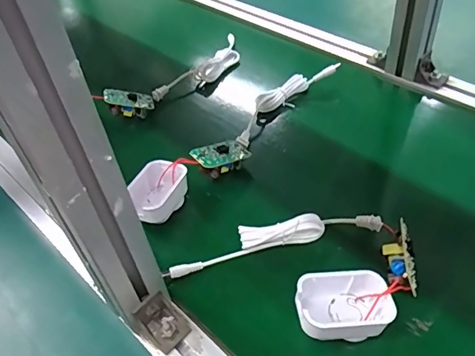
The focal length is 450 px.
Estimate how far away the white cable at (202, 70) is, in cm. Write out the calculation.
Edges: (153, 100), (234, 39)
Real size ~ 14.2 cm
Size in the image = sqrt((234 - 153)**2 + (100 - 39)**2) = 101 px
Depth = focal length * real size / size in the image = 450 * 14.2 / 101 = 63.3 cm
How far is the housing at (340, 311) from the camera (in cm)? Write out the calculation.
Edges: (295, 305), (395, 305)
Real size ~ 7.8 cm
Size in the image = 395 - 295 = 100 px
Depth = focal length * real size / size in the image = 450 * 7.8 / 100 = 35.1 cm
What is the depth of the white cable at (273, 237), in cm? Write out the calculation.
Edges: (162, 273), (384, 223)
Real size ~ 20.7 cm
Size in the image = sqrt((384 - 162)**2 + (273 - 223)**2) = 228 px
Depth = focal length * real size / size in the image = 450 * 20.7 / 228 = 40.9 cm
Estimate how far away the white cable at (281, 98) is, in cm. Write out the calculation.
Edges: (241, 145), (338, 62)
Real size ~ 15.8 cm
Size in the image = sqrt((338 - 241)**2 + (145 - 62)**2) = 128 px
Depth = focal length * real size / size in the image = 450 * 15.8 / 128 = 55.5 cm
